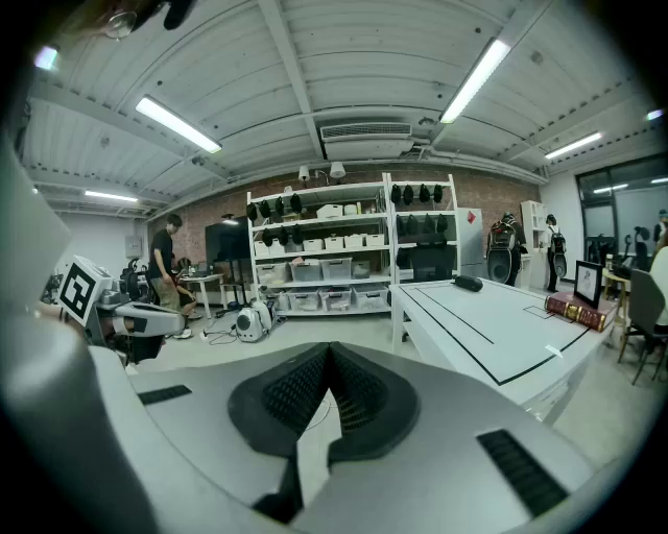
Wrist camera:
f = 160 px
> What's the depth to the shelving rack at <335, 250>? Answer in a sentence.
It's roughly 6.9 ft from the lens.
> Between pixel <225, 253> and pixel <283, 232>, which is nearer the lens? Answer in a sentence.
The closer one is pixel <283, 232>.
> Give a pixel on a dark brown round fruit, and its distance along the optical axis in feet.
This image doesn't seem to have a dark brown round fruit in it.
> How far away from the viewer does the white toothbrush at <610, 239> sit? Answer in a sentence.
I can't answer that: there isn't a white toothbrush in the photo.
